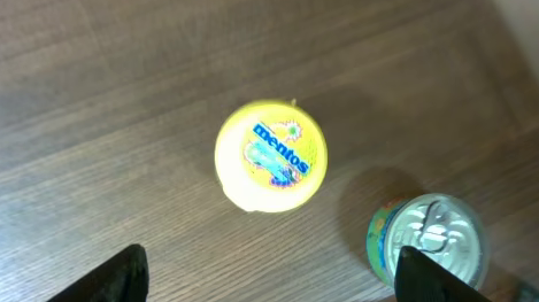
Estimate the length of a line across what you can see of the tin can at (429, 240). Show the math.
True size ≈ 8.1 cm
Endpoints: (367, 238), (486, 242)
Size in the image = √((486 - 367)² + (242 - 238)²) = 119 px
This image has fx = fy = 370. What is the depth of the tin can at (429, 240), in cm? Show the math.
Depth = focal length · true size / size in the image = 370 · 8.1 / 119 = 25.2 cm
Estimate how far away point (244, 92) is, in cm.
28.0
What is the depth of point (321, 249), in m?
0.271
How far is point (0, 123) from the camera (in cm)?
25.0
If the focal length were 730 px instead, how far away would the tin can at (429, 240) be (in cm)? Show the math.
Depth = focal length · true size / size in the image = 730 · 8.1 / 119 = 49.7 cm
